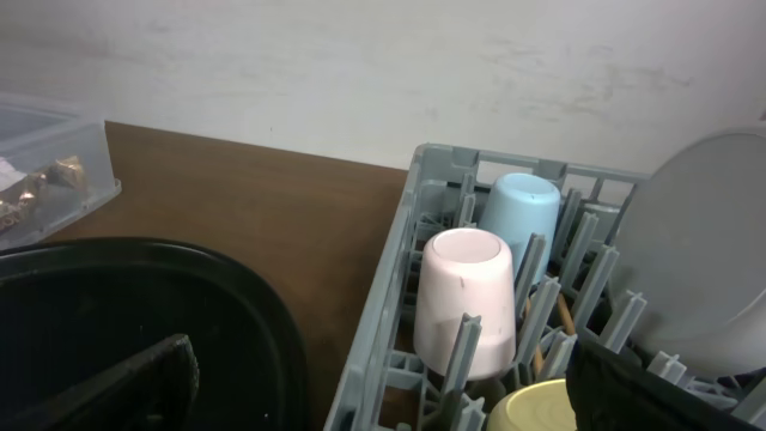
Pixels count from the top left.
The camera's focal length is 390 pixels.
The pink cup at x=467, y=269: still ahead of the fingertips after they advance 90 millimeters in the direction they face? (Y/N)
Y
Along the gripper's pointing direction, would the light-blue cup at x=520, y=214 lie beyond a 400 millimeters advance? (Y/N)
N
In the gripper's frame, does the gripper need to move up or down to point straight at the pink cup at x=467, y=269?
down
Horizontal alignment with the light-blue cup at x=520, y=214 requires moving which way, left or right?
right
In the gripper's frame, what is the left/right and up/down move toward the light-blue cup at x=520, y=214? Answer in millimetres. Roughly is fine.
right: 117 millimeters, down: 65 millimeters
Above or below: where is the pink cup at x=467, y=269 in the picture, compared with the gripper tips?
above
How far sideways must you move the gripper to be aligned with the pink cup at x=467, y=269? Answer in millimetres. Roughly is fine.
right: 53 millimeters
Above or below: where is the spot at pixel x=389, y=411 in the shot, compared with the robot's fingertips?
below
